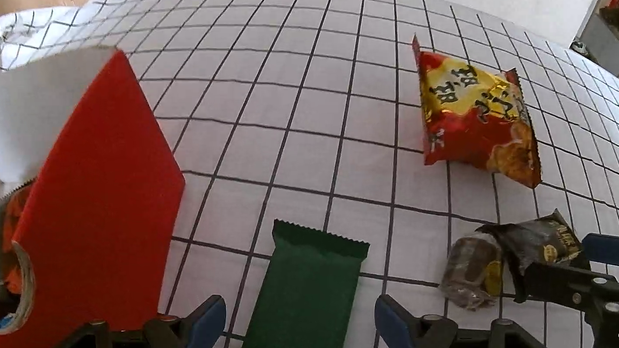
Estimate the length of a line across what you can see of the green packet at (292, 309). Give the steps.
Actual size ≈ 4.7 cm
Endpoints: (257, 300), (347, 324)
Apparent size = sqrt((347 - 257)^2 + (324 - 300)^2) = 93 px
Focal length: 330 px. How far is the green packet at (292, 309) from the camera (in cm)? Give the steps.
Distance = focal length * actual size / apparent size = 330 * 4.7 / 93 = 16.7 cm
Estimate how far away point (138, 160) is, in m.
0.142
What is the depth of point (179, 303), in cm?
17.1
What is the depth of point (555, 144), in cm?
22.4
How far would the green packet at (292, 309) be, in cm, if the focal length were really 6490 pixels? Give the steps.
Distance = focal length * actual size / apparent size = 6490 * 4.7 / 93 = 328.0 cm
